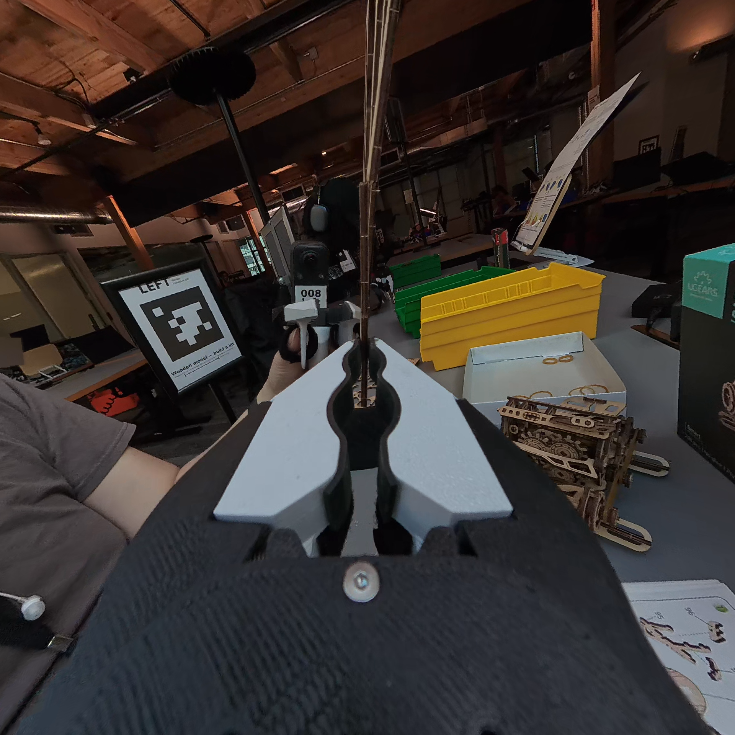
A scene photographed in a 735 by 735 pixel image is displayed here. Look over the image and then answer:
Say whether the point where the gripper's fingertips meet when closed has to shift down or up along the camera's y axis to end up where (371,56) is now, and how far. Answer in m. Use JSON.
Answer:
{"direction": "up", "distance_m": 0.091}

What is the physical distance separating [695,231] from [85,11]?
18.121ft

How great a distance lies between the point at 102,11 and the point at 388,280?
385.9 cm

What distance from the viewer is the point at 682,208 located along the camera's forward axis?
1.89 metres

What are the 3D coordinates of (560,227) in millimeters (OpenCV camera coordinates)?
(2630, -1909, 4207)

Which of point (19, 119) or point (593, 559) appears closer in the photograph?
point (593, 559)

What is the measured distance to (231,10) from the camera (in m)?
3.12

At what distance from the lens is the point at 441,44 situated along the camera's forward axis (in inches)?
153.06

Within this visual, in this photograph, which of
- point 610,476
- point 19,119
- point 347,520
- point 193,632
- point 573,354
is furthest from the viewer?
point 19,119

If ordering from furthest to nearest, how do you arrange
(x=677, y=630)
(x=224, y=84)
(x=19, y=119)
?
1. (x=19, y=119)
2. (x=224, y=84)
3. (x=677, y=630)

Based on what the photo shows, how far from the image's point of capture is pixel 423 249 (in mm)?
2680

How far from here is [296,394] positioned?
98 millimetres

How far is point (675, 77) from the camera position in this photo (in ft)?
15.64

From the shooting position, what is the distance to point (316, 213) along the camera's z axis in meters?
1.25

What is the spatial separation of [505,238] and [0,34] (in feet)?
15.08

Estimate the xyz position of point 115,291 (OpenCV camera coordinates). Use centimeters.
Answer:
(-55.8, -16.7, 68.3)

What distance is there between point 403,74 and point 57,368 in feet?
17.54

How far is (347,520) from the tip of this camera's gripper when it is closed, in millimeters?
239

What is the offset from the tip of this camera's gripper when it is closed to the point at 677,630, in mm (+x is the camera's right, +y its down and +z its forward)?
(176, 161, 21)

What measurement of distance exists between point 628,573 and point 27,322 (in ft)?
23.49

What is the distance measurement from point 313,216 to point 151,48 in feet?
13.13

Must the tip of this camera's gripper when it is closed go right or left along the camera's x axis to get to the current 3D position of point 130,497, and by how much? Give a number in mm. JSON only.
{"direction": "left", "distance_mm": 293}

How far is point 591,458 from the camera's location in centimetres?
24.4

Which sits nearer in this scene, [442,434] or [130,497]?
[442,434]

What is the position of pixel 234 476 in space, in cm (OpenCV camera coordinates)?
(-3.1, 2.5, 7.2)

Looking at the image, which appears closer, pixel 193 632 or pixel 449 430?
pixel 193 632

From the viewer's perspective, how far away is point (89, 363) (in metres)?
3.04
